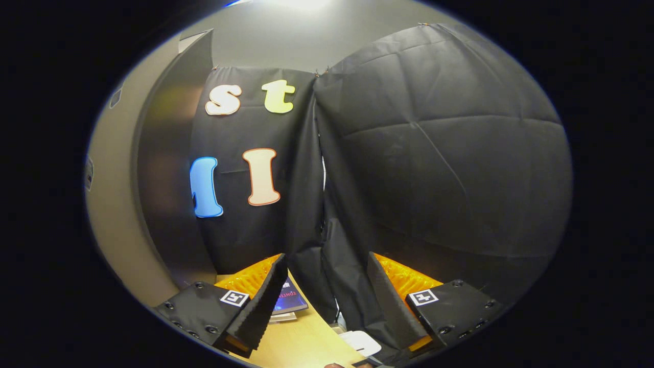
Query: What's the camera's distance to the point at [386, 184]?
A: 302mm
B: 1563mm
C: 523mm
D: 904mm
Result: C: 523mm
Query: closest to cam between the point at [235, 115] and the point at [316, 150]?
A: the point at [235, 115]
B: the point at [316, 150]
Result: A: the point at [235, 115]
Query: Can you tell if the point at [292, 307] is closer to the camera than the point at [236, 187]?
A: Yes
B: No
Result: A: Yes
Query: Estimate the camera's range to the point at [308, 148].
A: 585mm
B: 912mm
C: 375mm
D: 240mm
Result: B: 912mm
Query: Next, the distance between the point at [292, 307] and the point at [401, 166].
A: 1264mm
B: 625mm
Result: B: 625mm
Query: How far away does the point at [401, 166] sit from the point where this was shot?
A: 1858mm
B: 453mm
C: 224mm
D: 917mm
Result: B: 453mm
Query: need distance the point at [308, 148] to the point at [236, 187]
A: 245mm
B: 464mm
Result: B: 464mm
